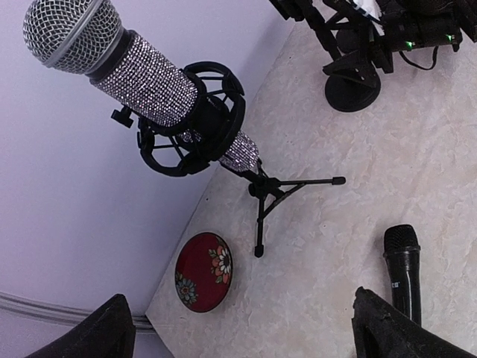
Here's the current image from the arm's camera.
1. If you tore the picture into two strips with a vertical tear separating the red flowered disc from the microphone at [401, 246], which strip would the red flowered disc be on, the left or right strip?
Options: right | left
left
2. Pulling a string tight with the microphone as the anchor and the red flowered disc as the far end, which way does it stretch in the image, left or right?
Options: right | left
left
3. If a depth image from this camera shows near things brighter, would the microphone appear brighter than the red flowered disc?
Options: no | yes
yes
